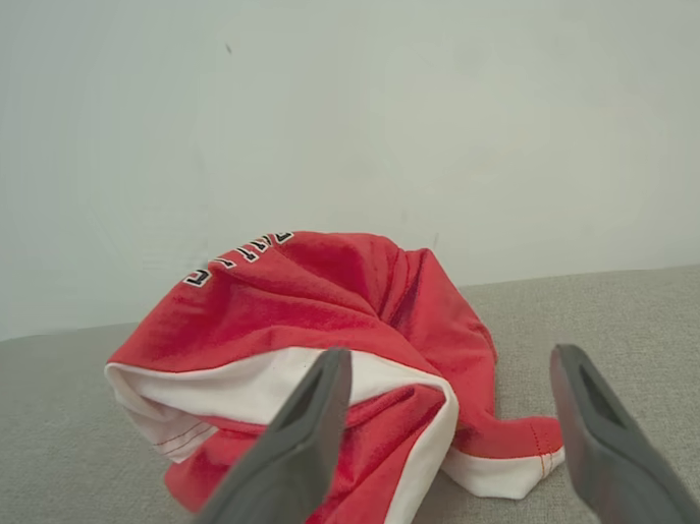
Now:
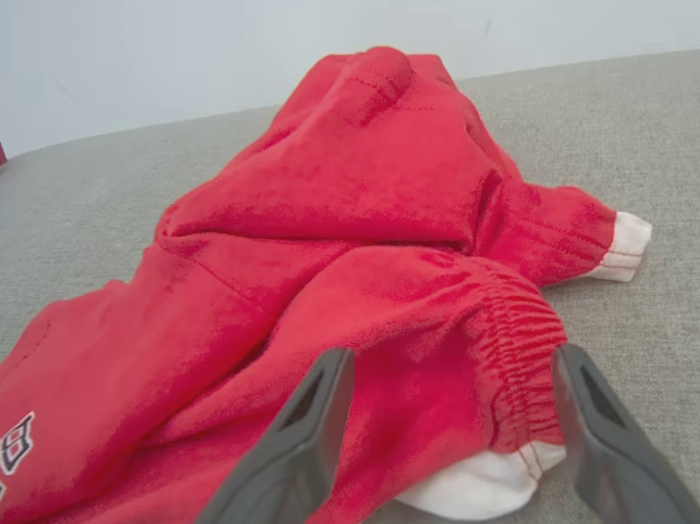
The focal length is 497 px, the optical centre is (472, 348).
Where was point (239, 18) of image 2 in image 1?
[215, 230]
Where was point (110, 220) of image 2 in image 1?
[82, 450]
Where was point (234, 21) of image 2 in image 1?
[210, 232]
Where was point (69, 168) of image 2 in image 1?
[41, 379]
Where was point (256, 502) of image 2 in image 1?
on the gripper
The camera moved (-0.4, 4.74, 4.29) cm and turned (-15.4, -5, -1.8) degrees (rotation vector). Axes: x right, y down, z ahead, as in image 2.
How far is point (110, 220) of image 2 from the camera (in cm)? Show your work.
In image 1: (82, 450)
Lens distortion: too large to triangulate
Depth by eye ≈ 29.0 cm
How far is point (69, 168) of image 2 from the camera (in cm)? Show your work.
In image 1: (41, 379)
Lens distortion: too large to triangulate
Depth by eye ≈ 39.2 cm
